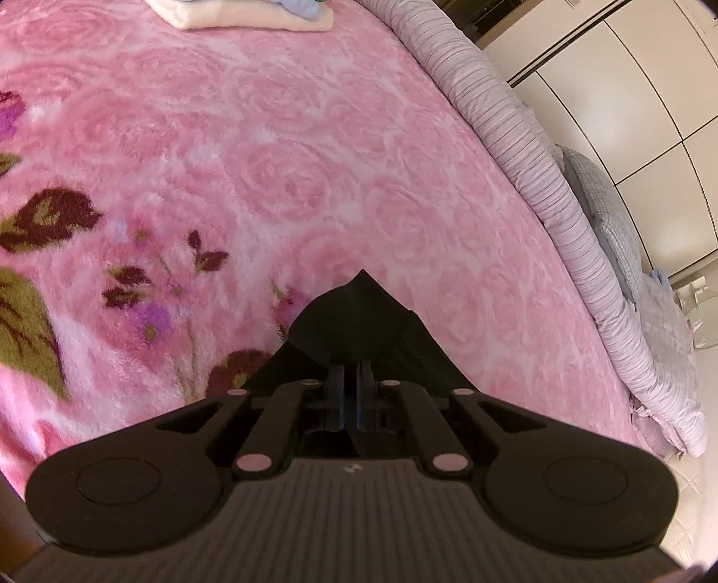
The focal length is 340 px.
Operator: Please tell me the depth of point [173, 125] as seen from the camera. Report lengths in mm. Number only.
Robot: 209
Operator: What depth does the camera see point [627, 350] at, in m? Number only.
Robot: 0.680
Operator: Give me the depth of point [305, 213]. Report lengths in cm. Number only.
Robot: 26.3
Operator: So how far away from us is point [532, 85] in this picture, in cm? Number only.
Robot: 149.2
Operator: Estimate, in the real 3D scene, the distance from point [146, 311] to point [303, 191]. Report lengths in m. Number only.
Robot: 0.165
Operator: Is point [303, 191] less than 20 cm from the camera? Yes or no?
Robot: No
